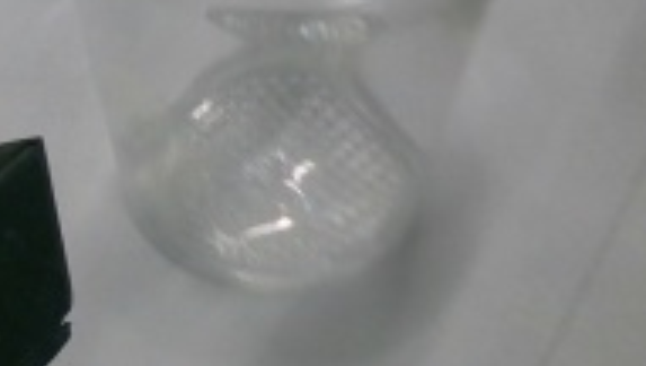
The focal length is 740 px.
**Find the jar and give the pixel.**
(282, 49)

